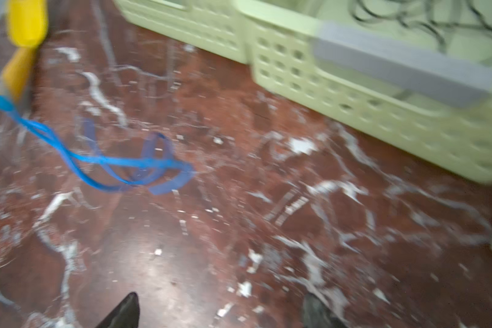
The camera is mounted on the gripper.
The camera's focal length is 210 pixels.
Tell me the end-effector-frame translation to the pale green perforated plastic basket at [204, 23].
Answer:
0.6 inches left, then 5.0 inches up, then 6.8 inches forward
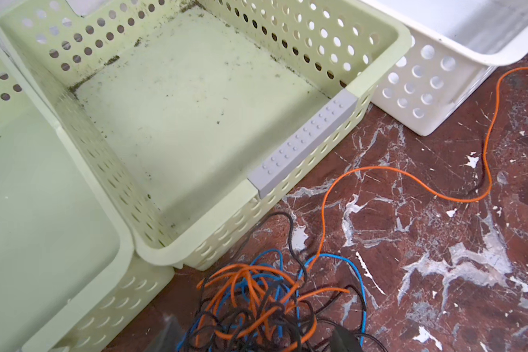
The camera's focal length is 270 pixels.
Tell me the end-effector-frame translation to the white basket at [479, 8].
Answer:
9.5 inches right, then 4.9 inches up, then 10.7 inches forward
